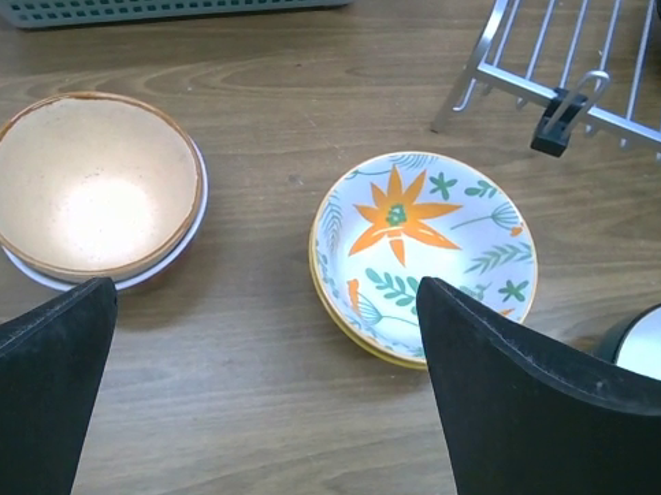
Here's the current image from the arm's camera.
Q1. If the tan bowl at (91, 178) must end up exactly halfway across the photo, which way does it travel, right or left?
A1. right

Q2. For a narrow frame that holds only half the photo, left or right, which half should go in so the tan bowl at (91, 178) is excluded?
A2. right

